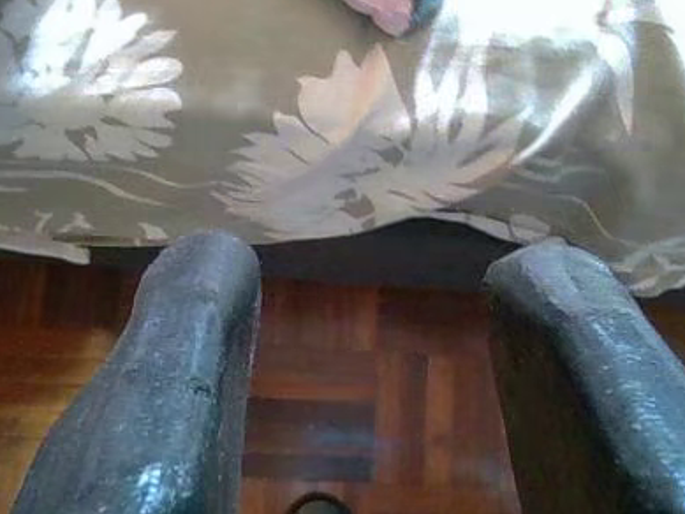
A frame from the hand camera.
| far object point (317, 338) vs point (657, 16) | point (317, 338) |
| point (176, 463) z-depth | 6 centimeters |
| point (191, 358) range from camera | 7 centimeters |
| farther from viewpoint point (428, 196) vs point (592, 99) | point (428, 196) |
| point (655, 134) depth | 33 centimeters |
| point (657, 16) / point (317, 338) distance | 49 centimeters |
